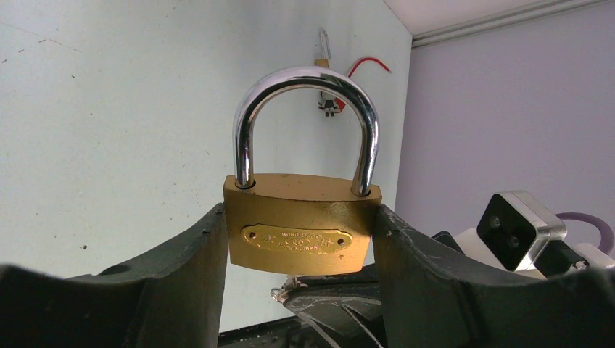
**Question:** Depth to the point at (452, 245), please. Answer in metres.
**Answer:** Maybe 0.215 m.

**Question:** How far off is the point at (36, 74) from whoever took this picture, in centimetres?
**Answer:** The depth is 28.0 cm.

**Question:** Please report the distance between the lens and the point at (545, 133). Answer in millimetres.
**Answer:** Estimated at 676 mm.

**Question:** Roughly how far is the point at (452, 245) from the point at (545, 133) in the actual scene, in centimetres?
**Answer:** About 63.8 cm, straight-line.

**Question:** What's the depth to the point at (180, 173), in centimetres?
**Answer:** Approximately 38.3 cm.

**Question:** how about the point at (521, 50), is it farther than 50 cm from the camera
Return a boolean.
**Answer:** True

